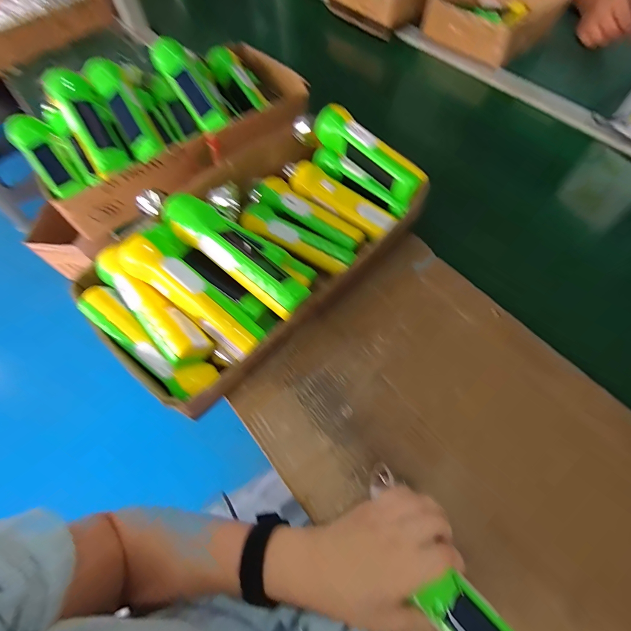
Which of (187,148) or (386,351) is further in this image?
(187,148)

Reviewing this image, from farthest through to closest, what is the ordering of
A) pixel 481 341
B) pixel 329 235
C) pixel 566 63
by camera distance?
pixel 566 63 > pixel 329 235 > pixel 481 341

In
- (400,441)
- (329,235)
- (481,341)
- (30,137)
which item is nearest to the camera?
(400,441)

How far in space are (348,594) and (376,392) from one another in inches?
7.44

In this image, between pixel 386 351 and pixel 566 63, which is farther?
pixel 566 63

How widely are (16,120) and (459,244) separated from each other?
1.029 metres

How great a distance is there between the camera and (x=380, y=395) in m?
0.391

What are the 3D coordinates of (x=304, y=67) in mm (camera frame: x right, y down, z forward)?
(-43, -991, 1336)

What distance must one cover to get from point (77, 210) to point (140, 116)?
167 mm

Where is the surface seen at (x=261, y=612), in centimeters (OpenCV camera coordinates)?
(-5.3, 29.3, 32.9)

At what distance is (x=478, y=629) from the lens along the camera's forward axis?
270mm

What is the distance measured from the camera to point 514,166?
876 mm

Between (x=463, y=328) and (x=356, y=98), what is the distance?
927mm

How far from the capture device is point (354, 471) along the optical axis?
35.3cm

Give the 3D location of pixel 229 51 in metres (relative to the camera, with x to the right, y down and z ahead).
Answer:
(-0.148, -0.451, 0.572)

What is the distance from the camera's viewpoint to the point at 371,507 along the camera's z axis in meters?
0.292

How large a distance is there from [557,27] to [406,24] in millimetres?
324

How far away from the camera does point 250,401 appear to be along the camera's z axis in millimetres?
395

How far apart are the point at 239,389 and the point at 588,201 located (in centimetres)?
75.6

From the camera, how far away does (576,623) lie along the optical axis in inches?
11.68

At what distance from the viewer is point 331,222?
45.0 centimetres

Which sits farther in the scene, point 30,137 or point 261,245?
point 30,137

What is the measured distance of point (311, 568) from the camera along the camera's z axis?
273mm
